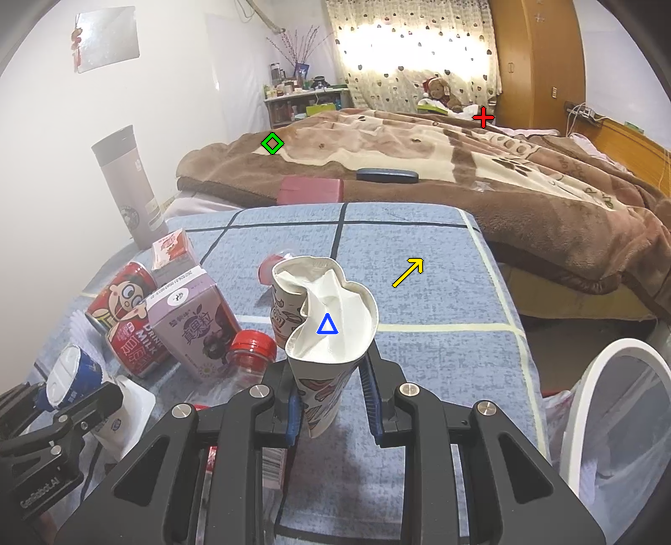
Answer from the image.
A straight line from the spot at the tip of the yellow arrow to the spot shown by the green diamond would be 69.5 cm long.
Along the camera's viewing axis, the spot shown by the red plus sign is 160.5 cm out.
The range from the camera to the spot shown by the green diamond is 73.3 cm.
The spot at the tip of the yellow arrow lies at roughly 24.0 cm from the camera.
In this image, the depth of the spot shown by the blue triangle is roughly 8.3 cm.
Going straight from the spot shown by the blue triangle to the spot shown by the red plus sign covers 245.8 cm.
